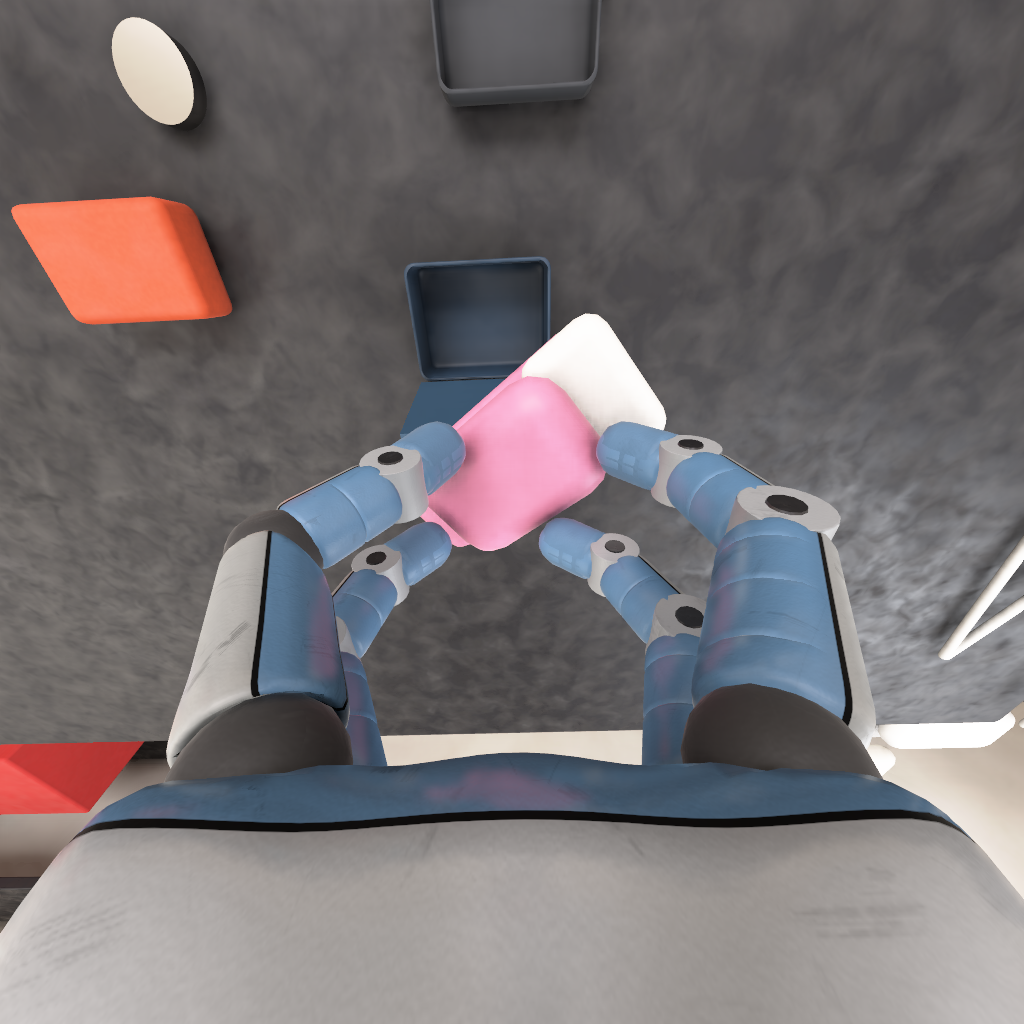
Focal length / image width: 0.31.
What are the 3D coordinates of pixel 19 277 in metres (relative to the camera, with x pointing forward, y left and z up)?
(0.371, 0.492, 0.234)

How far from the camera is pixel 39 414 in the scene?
1.463ft

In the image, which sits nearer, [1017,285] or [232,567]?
[232,567]

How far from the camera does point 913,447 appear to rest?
0.469 meters

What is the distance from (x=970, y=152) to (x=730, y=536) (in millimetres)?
536

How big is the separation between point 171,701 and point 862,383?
1281 millimetres

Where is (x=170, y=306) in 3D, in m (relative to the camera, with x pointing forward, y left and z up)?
(0.341, 0.313, 0.189)

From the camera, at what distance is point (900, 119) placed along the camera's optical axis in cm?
31.1

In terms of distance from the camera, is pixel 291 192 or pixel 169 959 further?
pixel 291 192

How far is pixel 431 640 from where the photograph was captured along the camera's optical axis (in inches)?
26.29

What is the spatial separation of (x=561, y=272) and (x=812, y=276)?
9.86 inches

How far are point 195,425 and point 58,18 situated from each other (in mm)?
321

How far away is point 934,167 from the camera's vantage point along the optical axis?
0.327 metres

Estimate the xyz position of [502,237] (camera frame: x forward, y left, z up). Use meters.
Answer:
(0.354, 0.009, 0.261)

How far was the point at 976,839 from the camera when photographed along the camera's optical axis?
1.206 meters

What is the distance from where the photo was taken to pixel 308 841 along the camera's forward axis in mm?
29

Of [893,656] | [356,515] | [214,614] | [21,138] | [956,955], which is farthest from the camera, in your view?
[893,656]

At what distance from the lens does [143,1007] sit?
0.022 metres

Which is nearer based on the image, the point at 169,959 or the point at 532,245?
the point at 169,959

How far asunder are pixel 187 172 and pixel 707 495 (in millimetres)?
507

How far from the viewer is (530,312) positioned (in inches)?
15.16

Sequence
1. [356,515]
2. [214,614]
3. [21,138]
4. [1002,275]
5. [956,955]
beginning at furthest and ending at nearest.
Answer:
[1002,275] > [21,138] > [356,515] > [214,614] > [956,955]

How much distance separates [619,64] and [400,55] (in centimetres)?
17.3
